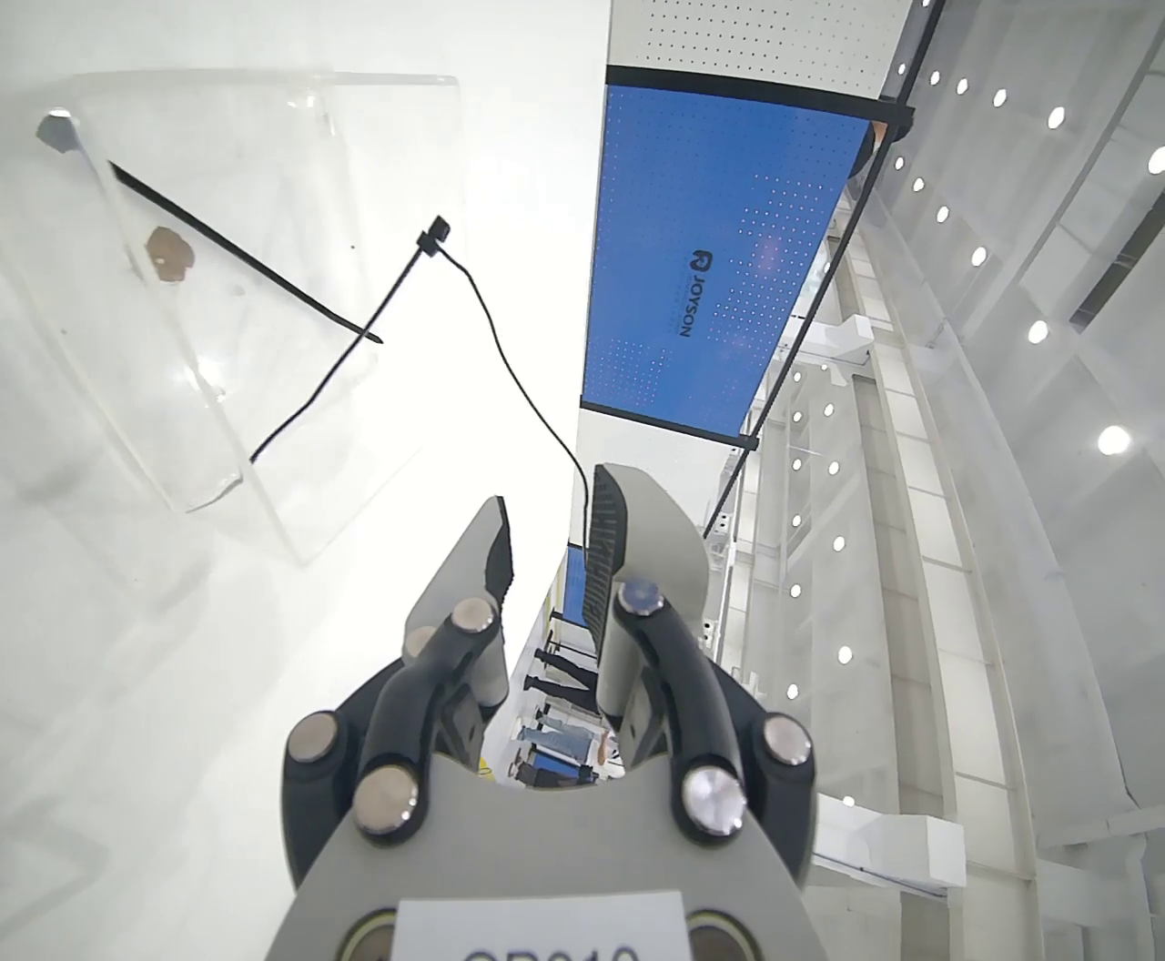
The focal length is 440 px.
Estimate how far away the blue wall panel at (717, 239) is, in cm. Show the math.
True size: about 146.9 cm
Endpoints: (691, 426), (738, 99)
Size in the image = sqrt((738 - 691)^2 + (426 - 99)^2) = 330 px
Depth = focal length * true size / size in the image = 440 * 146.9 / 330 = 195.9 cm
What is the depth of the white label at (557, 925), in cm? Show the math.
True size: about 3.2 cm
Endpoints: (396, 925), (686, 925)
Size in the image = 686 - 396 = 290 px
Depth = focal length * true size / size in the image = 440 * 3.2 / 290 = 4.9 cm
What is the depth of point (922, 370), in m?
4.36
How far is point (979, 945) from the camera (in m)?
2.62
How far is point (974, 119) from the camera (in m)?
3.55
